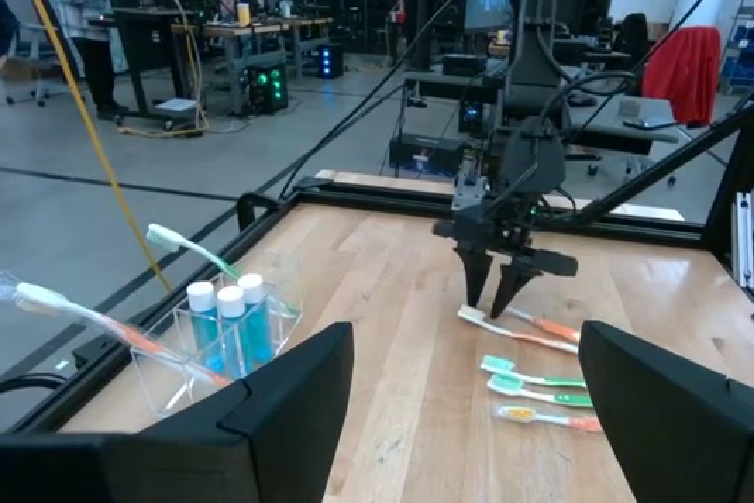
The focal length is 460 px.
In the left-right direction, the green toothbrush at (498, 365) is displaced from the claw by 6.8 cm to the right.
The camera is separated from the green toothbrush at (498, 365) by 47.8 cm.
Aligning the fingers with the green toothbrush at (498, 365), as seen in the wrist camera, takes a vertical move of 21.5 cm down.
